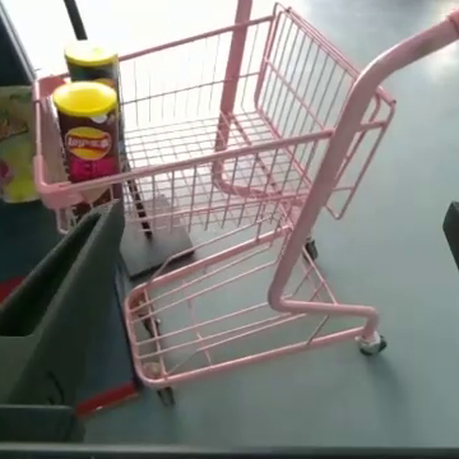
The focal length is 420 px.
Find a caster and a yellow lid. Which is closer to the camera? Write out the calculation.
Caster: at (369, 348), depth ~ 109.0 cm
Yellow lid: at (82, 97), depth ~ 47.4 cm
Depths: 47.4 < 109.0
Answer: yellow lid
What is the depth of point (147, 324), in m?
1.135
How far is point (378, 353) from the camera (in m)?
1.131
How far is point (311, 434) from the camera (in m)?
1.005
